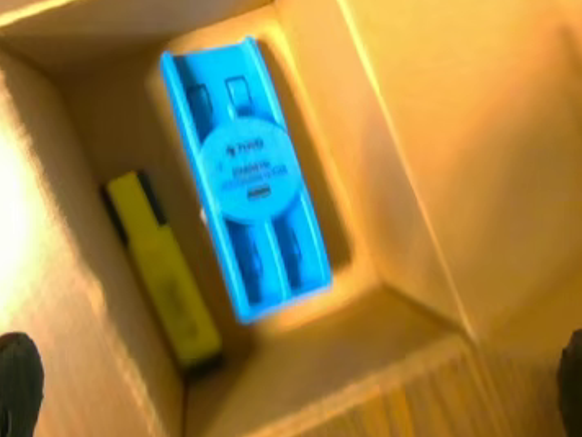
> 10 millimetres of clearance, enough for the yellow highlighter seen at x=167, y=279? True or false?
false
